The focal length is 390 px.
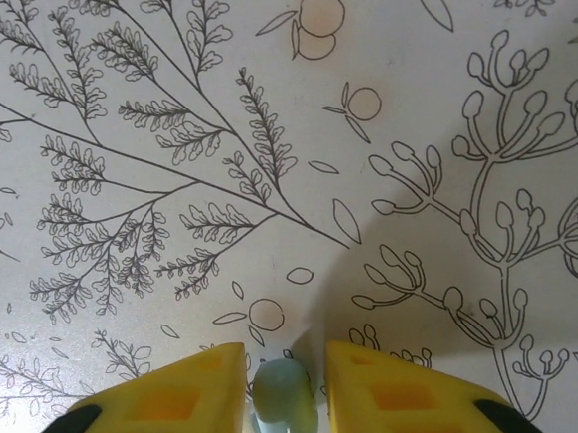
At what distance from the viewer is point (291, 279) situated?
0.094 metres

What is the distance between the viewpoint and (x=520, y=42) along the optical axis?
74mm

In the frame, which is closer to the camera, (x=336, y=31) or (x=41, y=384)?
(x=336, y=31)

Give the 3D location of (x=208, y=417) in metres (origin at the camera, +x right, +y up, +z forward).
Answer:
(-0.012, -0.031, 0.060)

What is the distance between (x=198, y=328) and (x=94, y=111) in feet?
0.199

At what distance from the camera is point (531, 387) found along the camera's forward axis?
0.089 m

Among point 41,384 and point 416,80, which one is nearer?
point 416,80

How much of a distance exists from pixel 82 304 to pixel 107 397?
0.161 ft

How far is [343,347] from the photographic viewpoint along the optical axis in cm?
8.6

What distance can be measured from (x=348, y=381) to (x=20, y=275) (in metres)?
0.096

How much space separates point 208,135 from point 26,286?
2.81 inches

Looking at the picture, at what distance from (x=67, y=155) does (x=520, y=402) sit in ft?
0.409

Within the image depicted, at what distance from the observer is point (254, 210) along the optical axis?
92 mm

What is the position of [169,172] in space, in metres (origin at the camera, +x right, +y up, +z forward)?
(-0.029, 0.011, 0.093)

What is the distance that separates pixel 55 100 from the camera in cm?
9.4

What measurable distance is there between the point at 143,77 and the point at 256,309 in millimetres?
62

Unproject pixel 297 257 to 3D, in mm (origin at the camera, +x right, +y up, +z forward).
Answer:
(2, -10, 92)

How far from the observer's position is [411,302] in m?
0.090

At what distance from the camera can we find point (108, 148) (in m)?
0.095

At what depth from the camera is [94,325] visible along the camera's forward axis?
0.353 feet

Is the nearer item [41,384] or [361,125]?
[361,125]
